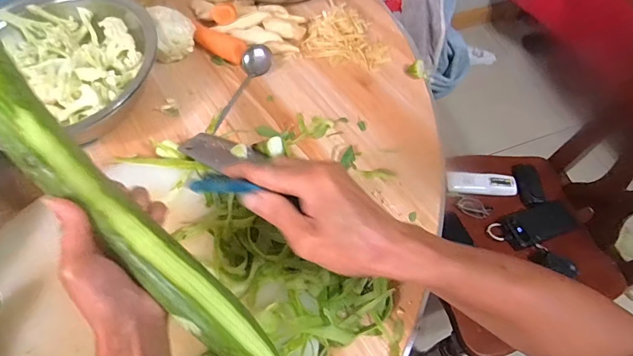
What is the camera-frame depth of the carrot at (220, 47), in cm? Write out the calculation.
Edges: (194, 34), (243, 55)
Physical size across the view ≈ 8.6 cm
Apparent size = √((243 - 194)² + (55 - 34)²) = 53 px
Focal length ≈ 400 px
Depth = focal length × physical size / apparent size = 400 × 8.6 / 53 = 64.9 cm
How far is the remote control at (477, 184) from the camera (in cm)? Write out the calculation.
Edges: (446, 181), (517, 186)
Physical size across the view ≈ 15.5 cm
Apparent size = √((517 - 446)² + (186 - 181)²) = 71 px
Depth = focal length × physical size / apparent size = 400 × 15.5 / 71 = 87.3 cm
